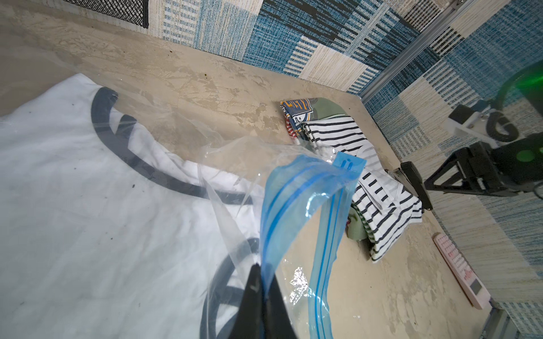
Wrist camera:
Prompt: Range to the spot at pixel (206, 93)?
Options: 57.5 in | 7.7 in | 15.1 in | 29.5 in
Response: 15.1 in

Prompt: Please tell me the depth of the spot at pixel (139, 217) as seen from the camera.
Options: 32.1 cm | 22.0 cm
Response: 22.0 cm

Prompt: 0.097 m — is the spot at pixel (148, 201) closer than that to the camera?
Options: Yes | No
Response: No

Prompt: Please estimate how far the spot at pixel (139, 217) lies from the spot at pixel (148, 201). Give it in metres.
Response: 0.020 m

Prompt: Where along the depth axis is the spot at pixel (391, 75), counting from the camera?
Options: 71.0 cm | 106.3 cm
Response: 71.0 cm

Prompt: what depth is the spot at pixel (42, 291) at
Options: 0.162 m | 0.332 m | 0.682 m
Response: 0.162 m

